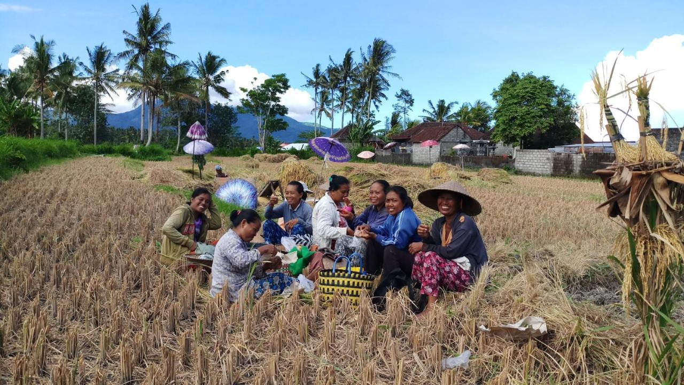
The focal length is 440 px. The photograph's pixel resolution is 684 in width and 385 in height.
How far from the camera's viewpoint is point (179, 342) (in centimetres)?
276

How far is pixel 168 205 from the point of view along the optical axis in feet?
25.4

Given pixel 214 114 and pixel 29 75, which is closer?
pixel 29 75

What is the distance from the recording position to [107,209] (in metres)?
7.30

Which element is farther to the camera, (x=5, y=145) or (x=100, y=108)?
(x=100, y=108)

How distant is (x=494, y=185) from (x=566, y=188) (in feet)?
7.69

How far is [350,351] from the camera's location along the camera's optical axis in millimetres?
2750

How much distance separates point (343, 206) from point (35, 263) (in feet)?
10.8

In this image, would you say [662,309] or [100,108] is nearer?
[662,309]

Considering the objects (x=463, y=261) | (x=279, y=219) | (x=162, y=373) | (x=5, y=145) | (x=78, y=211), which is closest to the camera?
(x=162, y=373)

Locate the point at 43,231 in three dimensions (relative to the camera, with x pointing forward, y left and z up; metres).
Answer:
(5.57, 3.79, -0.50)

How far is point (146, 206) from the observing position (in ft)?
25.0

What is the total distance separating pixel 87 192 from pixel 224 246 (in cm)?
693

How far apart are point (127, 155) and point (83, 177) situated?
56.5ft

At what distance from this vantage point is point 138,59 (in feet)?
111

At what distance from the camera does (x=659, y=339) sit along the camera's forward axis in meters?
2.08

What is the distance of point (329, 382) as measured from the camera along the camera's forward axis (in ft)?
7.56

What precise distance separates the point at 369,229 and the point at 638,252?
2.17m

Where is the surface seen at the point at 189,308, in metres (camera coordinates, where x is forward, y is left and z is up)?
(3.39, 1.18, -0.89)

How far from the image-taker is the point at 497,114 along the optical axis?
96.4 ft

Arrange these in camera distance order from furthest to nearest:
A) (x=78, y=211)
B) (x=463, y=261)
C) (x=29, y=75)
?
(x=29, y=75), (x=78, y=211), (x=463, y=261)

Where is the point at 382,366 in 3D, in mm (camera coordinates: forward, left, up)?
(2645, -243, -1047)

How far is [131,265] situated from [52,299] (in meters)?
0.84
